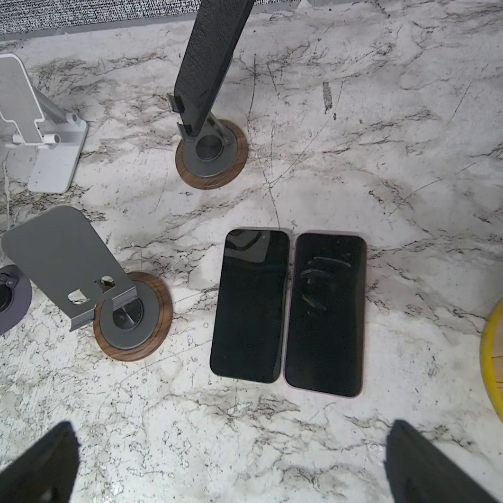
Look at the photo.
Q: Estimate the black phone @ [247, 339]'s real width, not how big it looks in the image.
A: 7.1 centimeters.
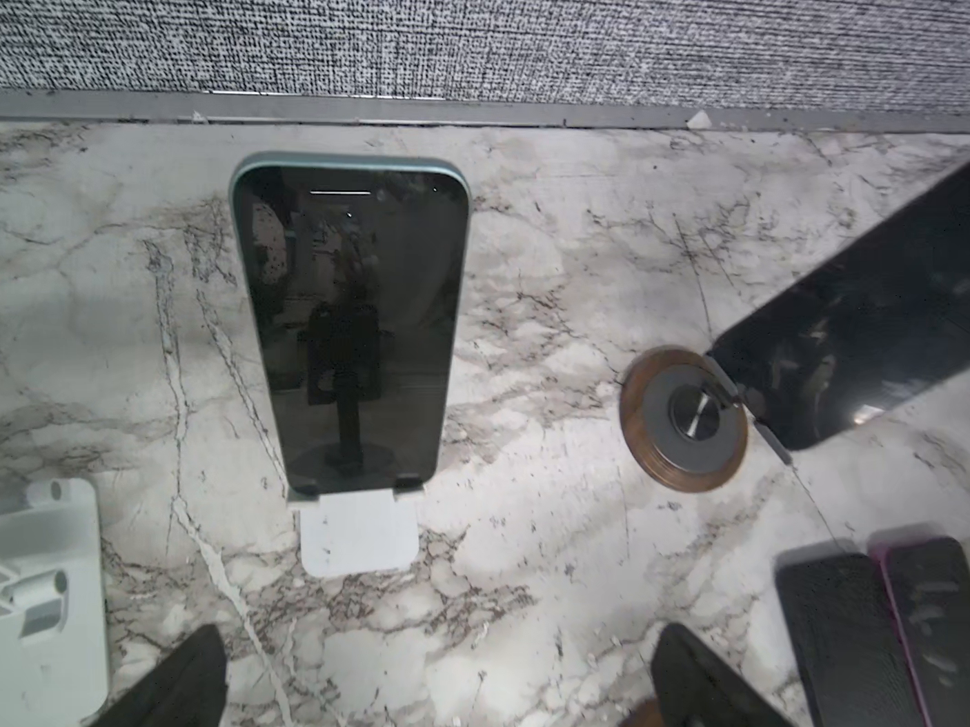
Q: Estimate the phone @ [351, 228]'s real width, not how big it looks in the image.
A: 6.8 centimeters.
